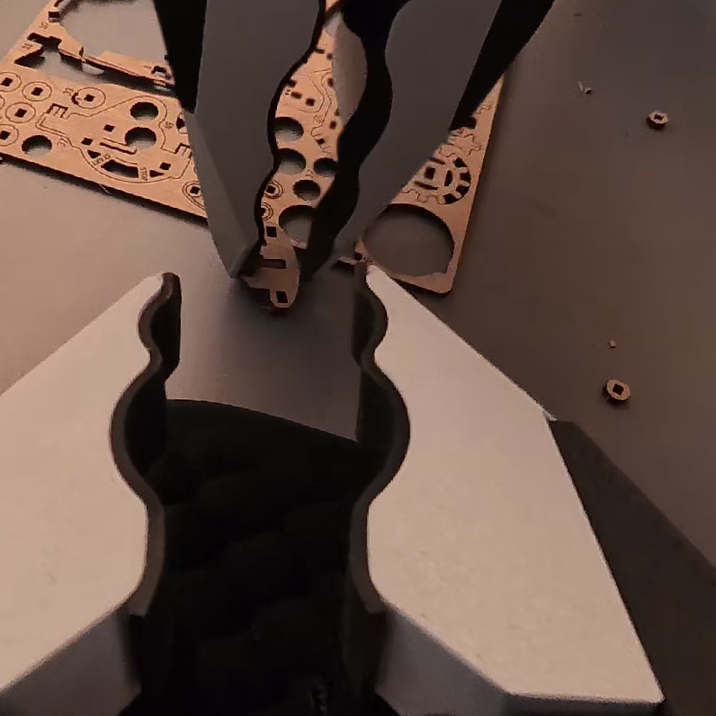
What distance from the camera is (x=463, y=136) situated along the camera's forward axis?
279mm

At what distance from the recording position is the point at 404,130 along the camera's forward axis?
18.7 centimetres

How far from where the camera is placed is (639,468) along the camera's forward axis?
223 mm

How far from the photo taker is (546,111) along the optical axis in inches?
11.89

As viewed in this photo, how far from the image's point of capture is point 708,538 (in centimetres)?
21.6

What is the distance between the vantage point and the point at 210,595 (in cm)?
16.1
